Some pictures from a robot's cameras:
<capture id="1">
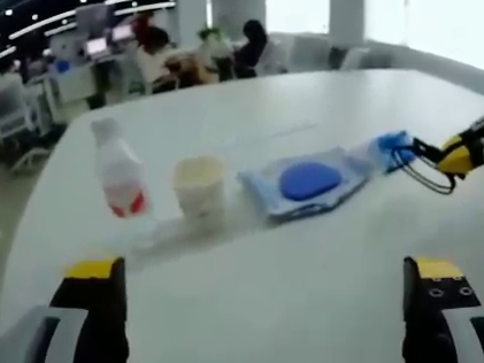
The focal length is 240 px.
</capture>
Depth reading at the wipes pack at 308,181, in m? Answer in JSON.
{"value_m": 0.380}
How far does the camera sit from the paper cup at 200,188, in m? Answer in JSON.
{"value_m": 0.272}
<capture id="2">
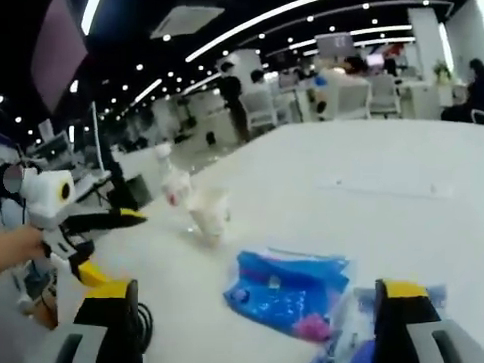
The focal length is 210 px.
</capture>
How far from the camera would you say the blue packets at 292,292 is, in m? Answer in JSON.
{"value_m": 0.193}
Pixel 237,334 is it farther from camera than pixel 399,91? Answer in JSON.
{"value": false}
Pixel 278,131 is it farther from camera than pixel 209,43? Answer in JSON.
{"value": false}
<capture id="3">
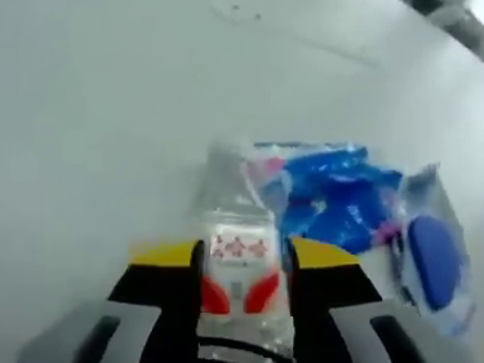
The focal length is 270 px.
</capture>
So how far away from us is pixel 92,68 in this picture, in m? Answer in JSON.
{"value_m": 0.208}
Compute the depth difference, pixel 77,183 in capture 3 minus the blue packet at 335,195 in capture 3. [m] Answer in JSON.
{"value_m": -0.043}
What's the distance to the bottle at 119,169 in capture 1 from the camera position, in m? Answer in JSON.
{"value_m": 0.233}
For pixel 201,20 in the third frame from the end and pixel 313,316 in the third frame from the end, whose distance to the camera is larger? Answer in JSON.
{"value": "pixel 201,20 in the third frame from the end"}
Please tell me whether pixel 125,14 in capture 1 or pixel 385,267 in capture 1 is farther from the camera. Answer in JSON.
{"value": "pixel 125,14 in capture 1"}
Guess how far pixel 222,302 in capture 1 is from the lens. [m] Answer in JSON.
{"value_m": 0.235}
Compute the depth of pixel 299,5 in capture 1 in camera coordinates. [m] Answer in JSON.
{"value_m": 3.010}
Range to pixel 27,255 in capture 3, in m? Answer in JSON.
{"value_m": 0.135}
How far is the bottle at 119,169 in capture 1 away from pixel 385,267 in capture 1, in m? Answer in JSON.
{"value_m": 0.318}
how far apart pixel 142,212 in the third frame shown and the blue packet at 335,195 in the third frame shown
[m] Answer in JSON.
{"value_m": 0.144}
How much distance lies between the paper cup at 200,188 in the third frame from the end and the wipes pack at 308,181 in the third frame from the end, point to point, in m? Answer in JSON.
{"value_m": 0.187}
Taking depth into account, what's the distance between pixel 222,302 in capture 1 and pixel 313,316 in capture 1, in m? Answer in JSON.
{"value_m": 0.094}
